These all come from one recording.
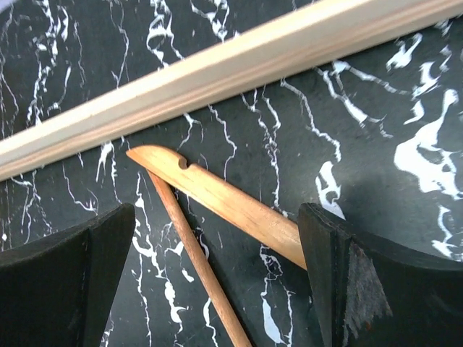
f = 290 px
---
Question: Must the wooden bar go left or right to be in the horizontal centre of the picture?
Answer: left

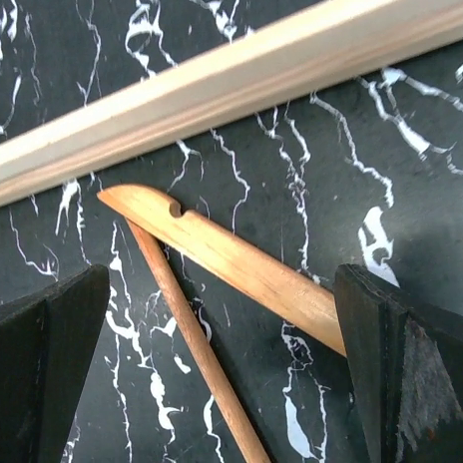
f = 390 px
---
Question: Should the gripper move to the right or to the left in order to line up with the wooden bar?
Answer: right

